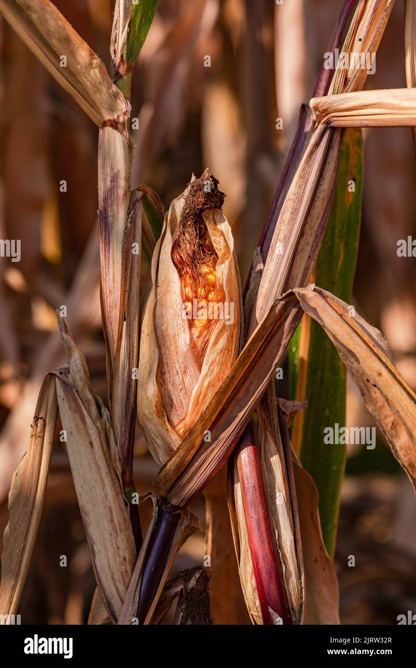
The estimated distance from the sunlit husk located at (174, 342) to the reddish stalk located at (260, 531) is 14.8 cm.
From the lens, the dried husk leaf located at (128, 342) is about 59.7 cm away.
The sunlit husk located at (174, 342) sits 58.2 cm from the camera.
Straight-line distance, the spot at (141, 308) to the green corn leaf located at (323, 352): 20.6 cm.
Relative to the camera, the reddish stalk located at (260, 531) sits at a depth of 57.2 cm.
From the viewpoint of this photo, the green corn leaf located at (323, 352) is 74.1 cm away.
